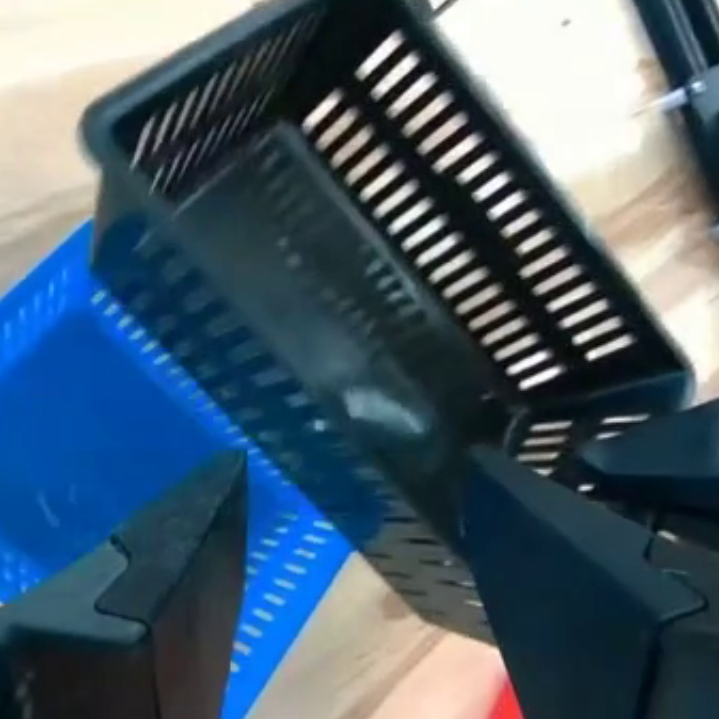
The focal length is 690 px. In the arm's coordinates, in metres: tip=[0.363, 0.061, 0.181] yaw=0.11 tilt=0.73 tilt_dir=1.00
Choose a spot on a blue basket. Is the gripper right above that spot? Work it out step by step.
Blue basket: at (39, 432)
Going straight down, the gripper lands at: (88, 496)
Gap right in the image ~ -0.020 m
Gap up in the image ~ 0.025 m
Image right, in the arm's axes = (cos(yaw), sin(yaw)) = (cos(0.11), sin(0.11)) = (0.994, 0.110)
Image up, in the arm's axes = (-sin(yaw), cos(yaw)) = (-0.110, 0.994)
Move = gap right * image right + gap up * image up = -0.020 * (0.994, 0.110) + 0.025 * (-0.110, 0.994) = (-0.023, 0.023) m
New position = tip + move = (0.363, 0.061) + (-0.023, 0.023) = (0.340, 0.084) m
Length of the move = sqrt((-0.023)**2 + 0.023**2) = 0.033 m
Lined up (within 0.02 m)? 0.033 >= 0.02, so no
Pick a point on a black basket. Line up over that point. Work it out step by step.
Black basket: at (353, 259)
Going straight down, the gripper lands at: (88, 496)
Gap right in the image ~ 0.061 m
Gap up in the image ~ 0.078 m
Image right, in the arm's axes = (cos(yaw), sin(yaw)) = (cos(0.11), sin(0.11)) = (0.994, 0.110)
Image up, in the arm's axes = (-sin(yaw), cos(yaw)) = (-0.110, 0.994)
Move = gap right * image right + gap up * image up = 0.061 * (0.994, 0.110) + 0.078 * (-0.110, 0.994) = (0.052, 0.084) m
New position = tip + move = (0.363, 0.061) + (0.052, 0.084) = (0.415, 0.145) m
Length of the move = sqrt(0.052**2 + 0.084**2) = 0.099 m
Lined up before moving (within 0.02 m)? 0.099 >= 0.02, so no
